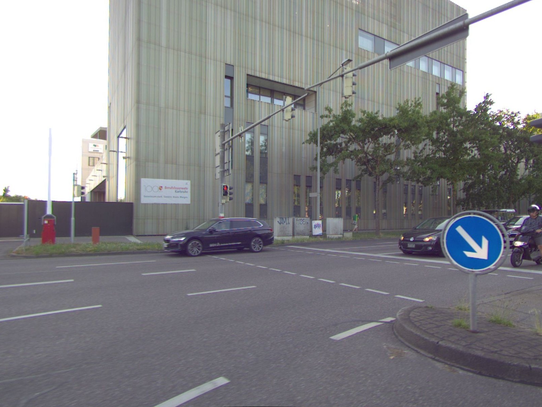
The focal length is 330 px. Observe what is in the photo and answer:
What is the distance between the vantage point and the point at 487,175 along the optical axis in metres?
31.4

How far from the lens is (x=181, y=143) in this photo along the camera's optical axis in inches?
930

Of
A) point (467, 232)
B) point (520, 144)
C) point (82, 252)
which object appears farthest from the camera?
point (520, 144)

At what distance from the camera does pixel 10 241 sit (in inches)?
650

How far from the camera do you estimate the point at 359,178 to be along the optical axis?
109 feet

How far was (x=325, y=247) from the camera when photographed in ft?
50.6

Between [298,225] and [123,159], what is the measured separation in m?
14.5

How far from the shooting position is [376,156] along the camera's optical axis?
24.5 meters

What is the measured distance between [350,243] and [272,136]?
13.1m

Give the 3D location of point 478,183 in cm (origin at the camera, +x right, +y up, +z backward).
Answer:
(2337, 209, -3829)

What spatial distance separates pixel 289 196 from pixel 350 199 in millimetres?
7226

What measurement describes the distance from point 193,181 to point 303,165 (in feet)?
33.9

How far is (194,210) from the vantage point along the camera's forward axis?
24101mm

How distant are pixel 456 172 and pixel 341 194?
33.2 feet

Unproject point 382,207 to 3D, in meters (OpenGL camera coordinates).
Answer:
(11.66, -0.41, -35.47)

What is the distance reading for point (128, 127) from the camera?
23.6 meters

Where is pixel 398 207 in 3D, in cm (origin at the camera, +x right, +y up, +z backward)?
(1380, -36, -3658)

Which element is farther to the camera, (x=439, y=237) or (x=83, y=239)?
(x=83, y=239)

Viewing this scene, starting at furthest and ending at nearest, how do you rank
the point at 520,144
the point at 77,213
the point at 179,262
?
1. the point at 520,144
2. the point at 77,213
3. the point at 179,262

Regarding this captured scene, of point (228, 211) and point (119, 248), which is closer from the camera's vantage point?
point (119, 248)

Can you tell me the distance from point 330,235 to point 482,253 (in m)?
18.0

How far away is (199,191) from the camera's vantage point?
24.3 m

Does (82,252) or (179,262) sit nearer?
(179,262)
